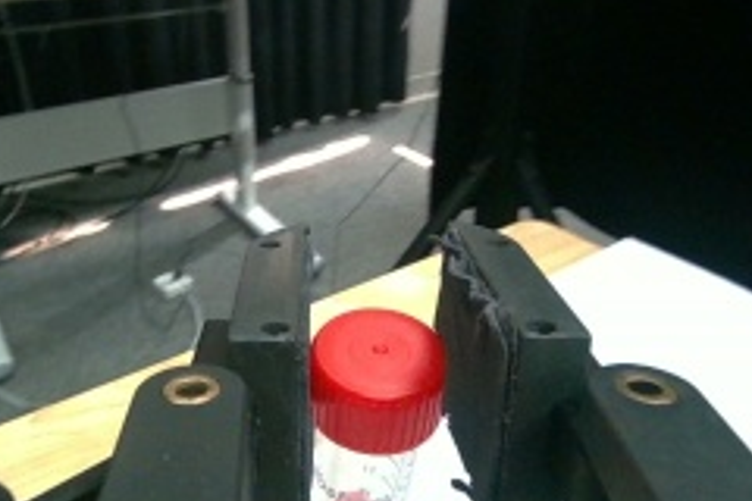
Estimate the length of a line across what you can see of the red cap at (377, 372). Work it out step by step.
True size ≈ 1.9 cm
Opposite edges: (377, 311), (377, 452)
Apparent size = 452 - 311 = 141 px
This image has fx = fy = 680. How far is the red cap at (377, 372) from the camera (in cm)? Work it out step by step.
Depth = focal length · true size / apparent size = 680 · 1.9 / 141 = 9.2 cm
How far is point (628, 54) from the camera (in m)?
1.210
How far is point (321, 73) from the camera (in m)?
2.411
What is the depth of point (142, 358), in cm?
140.7
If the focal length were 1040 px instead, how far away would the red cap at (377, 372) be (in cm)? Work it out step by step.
Depth = focal length · true size / apparent size = 1040 · 1.9 / 141 = 14.0 cm
